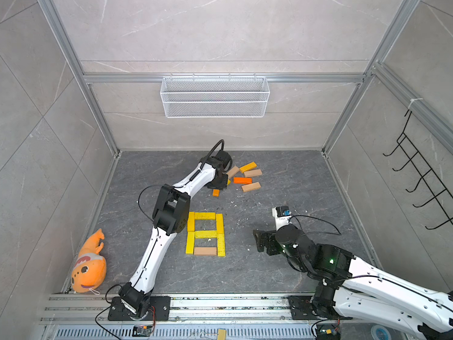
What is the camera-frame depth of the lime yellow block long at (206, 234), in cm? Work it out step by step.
Physical size ≈ 9.4 cm
Edges: (194, 234), (217, 234)
Size in pixels = 217 − 194 = 23 px
Focal length ≈ 220 px
Depth = focal length × physical size ÷ size in pixels = 220 × 9.4 ÷ 23 = 89.9 cm
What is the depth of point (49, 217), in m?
0.780
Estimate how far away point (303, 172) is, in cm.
114.3
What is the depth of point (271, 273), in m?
0.830
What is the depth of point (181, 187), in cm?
66.5
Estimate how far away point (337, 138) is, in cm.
118.4
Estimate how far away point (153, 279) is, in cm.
67.4
